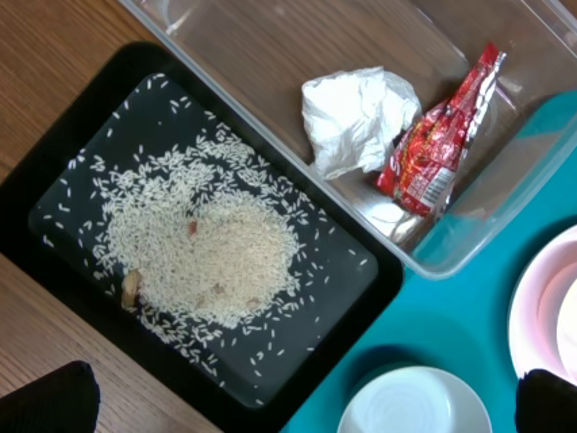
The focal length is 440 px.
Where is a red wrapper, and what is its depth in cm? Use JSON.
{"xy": [418, 176], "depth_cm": 32.8}
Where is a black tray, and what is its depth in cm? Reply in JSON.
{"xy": [27, 198], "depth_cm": 33.9}
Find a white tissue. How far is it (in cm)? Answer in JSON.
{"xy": [360, 103], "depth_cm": 31.0}
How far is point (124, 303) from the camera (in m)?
0.355
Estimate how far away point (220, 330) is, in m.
0.361
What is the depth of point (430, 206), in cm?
34.2
